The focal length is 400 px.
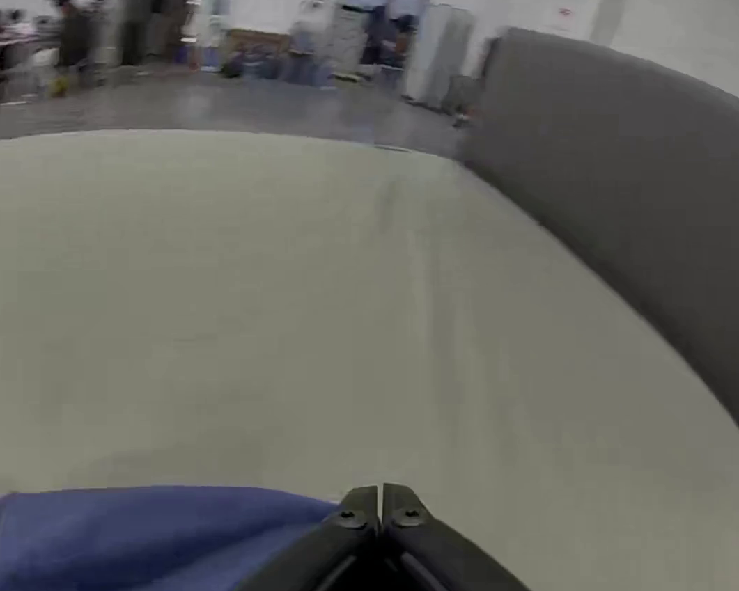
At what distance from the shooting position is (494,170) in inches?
44.12

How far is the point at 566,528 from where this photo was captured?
299mm

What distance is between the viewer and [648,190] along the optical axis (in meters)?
0.670

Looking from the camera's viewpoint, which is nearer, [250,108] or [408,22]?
[250,108]

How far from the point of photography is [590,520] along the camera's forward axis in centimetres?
31.0

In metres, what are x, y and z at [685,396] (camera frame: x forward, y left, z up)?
(0.513, -0.530, -0.163)

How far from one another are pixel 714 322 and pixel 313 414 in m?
0.707

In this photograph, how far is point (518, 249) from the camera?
787mm

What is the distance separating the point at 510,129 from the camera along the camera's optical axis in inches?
41.26

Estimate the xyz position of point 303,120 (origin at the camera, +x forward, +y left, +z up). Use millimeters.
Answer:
(3552, 634, 1689)

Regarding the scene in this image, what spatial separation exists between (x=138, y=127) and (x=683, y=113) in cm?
314.9

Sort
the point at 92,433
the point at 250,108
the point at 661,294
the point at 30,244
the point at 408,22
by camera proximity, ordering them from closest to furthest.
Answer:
the point at 92,433 < the point at 30,244 < the point at 661,294 < the point at 250,108 < the point at 408,22

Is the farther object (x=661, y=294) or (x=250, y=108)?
(x=250, y=108)

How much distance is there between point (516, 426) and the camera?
1.294 ft

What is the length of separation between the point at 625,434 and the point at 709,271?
0.395 metres

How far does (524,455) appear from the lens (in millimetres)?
363

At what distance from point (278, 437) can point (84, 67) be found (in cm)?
520.8

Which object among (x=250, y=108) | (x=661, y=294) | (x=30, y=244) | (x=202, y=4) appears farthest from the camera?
(x=202, y=4)

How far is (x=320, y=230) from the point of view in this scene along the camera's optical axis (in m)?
0.641

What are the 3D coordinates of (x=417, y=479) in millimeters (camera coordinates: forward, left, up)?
(318, -42, -159)

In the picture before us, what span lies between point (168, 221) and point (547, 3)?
886.2cm

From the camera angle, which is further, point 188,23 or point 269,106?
point 188,23
